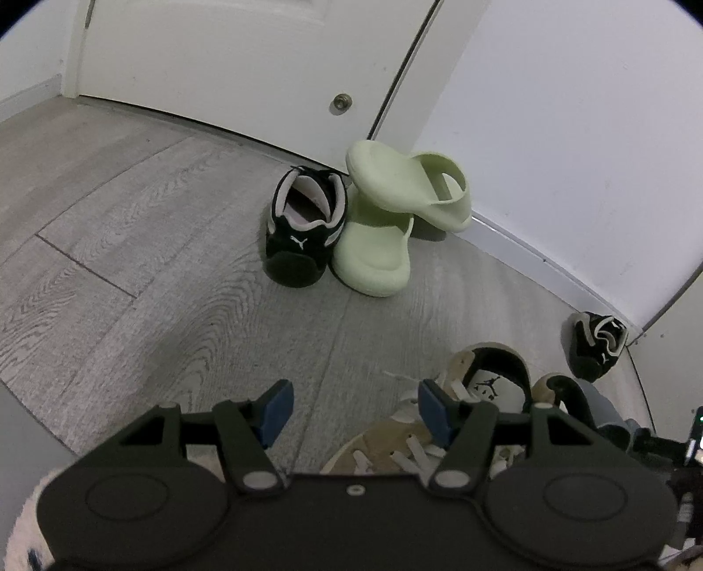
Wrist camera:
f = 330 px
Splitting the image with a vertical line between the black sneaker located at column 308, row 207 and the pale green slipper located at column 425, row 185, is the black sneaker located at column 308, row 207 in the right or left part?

left

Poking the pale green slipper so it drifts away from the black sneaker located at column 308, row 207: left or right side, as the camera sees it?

left

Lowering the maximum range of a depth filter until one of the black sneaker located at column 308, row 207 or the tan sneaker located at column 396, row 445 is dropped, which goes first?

the black sneaker

